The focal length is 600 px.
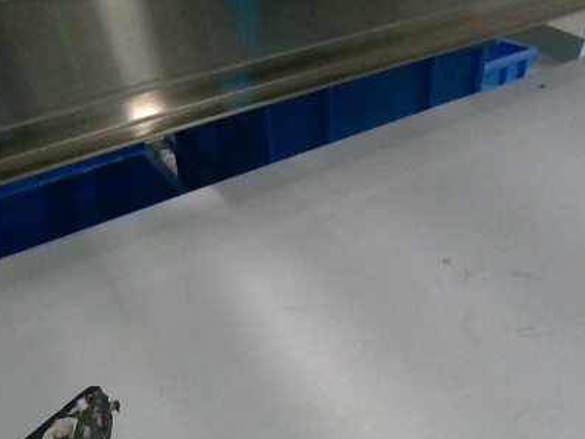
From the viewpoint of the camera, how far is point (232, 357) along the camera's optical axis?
13.86 inches

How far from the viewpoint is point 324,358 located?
35.0 cm

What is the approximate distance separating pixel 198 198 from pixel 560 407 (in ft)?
0.977

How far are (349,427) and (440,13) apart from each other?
331 millimetres

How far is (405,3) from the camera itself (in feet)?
1.490

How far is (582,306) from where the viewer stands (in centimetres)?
38.0

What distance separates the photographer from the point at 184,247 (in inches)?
17.00

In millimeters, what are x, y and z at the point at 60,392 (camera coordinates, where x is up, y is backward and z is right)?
(-99, -334, -132)

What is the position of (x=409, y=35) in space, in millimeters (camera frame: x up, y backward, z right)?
(142, -472, 91)

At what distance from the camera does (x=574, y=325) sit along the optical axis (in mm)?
367

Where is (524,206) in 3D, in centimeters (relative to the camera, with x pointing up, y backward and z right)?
(1.0, -46.5, 18.2)

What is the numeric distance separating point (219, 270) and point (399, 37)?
22.7 cm

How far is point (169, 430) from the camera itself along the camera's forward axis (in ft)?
1.026

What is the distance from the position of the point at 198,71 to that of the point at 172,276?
13.7cm

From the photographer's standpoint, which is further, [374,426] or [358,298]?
[358,298]

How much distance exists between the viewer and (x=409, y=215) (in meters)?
0.458

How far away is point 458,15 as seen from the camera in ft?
1.603

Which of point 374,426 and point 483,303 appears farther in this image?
point 483,303

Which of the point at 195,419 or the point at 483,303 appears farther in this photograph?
the point at 483,303

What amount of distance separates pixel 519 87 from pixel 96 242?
1.460 feet

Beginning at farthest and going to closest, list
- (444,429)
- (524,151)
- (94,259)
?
(524,151)
(94,259)
(444,429)

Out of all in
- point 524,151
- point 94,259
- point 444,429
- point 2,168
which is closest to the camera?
point 444,429

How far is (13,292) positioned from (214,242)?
13.8 cm
